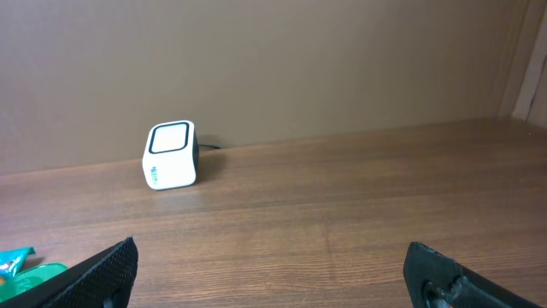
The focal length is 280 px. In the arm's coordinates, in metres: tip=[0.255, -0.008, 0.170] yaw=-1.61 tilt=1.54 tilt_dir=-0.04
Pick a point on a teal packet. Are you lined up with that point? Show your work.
Teal packet: pixel (14, 257)
Going straight down, the gripper lands: below the picture
Offset right in the picture ≈ -0.357 m
Offset up in the picture ≈ 0.191 m
Picture right, in the arm's axes = (cos(yaw), sin(yaw)) = (cos(-1.61), sin(-1.61)) = (-0.039, -0.999)
Picture up, in the arm's axes = (-sin(yaw), cos(yaw)) = (0.999, -0.039)
Move = offset right × picture right + offset up × picture up = -0.357 × (-0.039, -0.999) + 0.191 × (0.999, -0.039) = (0.205, 0.349) m
New position = tip + move = (0.255, -0.008) + (0.205, 0.349) = (0.460, 0.341) m
Distance to move = √(0.205² + 0.349²) = 0.405 m
Lined up (within 0.02 m)? 0.405 ≥ 0.02, so no
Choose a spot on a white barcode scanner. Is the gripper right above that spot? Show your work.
White barcode scanner: pixel (172, 150)
Going straight down, the gripper lands: below the picture
Offset right in the picture ≈ -0.192 m
Offset up in the picture ≈ 0.376 m
Picture right, in the arm's axes = (cos(yaw), sin(yaw)) = (cos(-1.61), sin(-1.61)) = (-0.039, -0.999)
Picture up, in the arm's axes = (-sin(yaw), cos(yaw)) = (0.999, -0.039)
Move = offset right × picture right + offset up × picture up = -0.192 × (-0.039, -0.999) + 0.376 × (0.999, -0.039) = (0.383, 0.177) m
New position = tip + move = (0.255, -0.008) + (0.383, 0.177) = (0.638, 0.169) m
Distance to move = √(0.383² + 0.177²) = 0.422 m
Lined up (within 0.02 m)? 0.422 ≥ 0.02, so no
